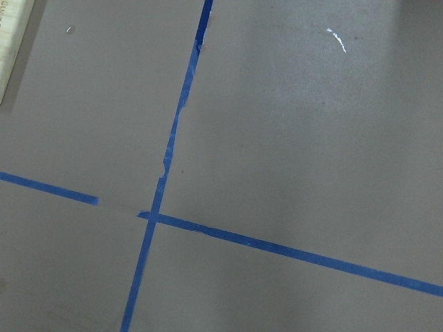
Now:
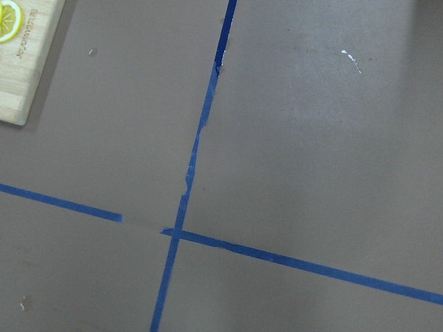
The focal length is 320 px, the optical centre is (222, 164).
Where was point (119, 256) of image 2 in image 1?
[94, 240]
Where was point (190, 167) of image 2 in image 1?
[168, 149]
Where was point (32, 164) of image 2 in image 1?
[7, 145]
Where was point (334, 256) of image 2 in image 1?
[314, 241]
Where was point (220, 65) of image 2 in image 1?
[201, 43]
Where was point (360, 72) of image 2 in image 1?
[345, 51]
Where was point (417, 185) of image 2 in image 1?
[400, 168]
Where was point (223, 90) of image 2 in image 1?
[204, 70]
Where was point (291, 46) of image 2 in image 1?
[274, 24]
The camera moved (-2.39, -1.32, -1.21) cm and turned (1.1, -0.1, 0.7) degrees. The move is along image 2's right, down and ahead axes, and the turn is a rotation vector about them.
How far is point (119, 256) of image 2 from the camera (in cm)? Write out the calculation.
Match in image 1: (94, 240)
Lens distortion: small
Corrected for the turn = (94, 240) rotated by (-1.1, 0.1, -0.7) degrees = (95, 248)
Shift in x = 95 - 119 = -24 px
Pixels from centre = 95 - 222 = -127 px
Depth = (focal length × move right - pixels from centre × move ahead) / shift = (320 × (-2.39) - (-127) × (-1.21)) / (-24) = (-764.8 - 153.67) / (-24) = -918.47 / (-24) = 38.3 cm
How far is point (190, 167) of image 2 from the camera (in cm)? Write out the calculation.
Match in image 1: (168, 149)
Lens distortion: small
Corrected for the turn = (168, 149) rotated by (-1.1, 0.1, -0.7) degrees = (168, 156)
Shift in x = 168 - 190 = -22 px
Pixels from centre = 168 - 222 = -54 px
Depth = (focal length × move right - pixels from centre × move ahead) / shift = (320 × (-2.39) - (-54) × (-1.21)) / (-22) = (-764.8 - 65.34) / (-22) = -830.14 / (-22) = 37.7 cm
